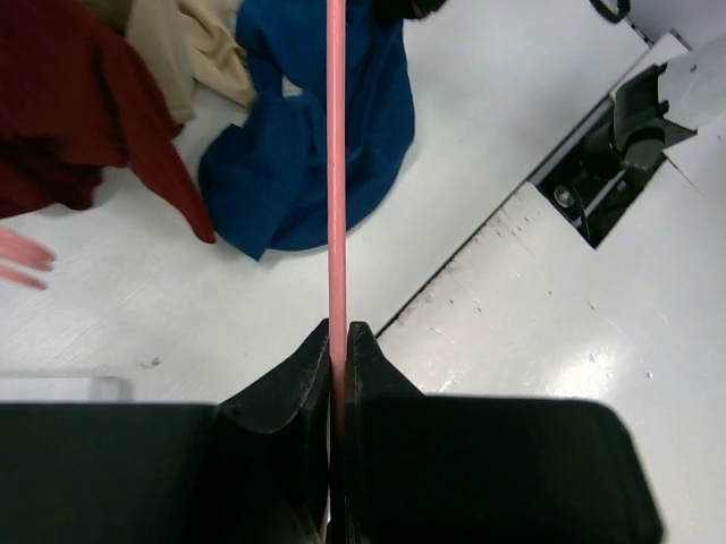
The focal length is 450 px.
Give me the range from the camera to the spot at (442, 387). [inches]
Roughly 19.6 inches.

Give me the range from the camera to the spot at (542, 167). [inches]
Roughly 23.0 inches.

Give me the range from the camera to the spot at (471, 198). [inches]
Roughly 21.7 inches.

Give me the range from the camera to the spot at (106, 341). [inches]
Roughly 16.9 inches.

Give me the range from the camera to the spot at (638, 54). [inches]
Roughly 26.0 inches.

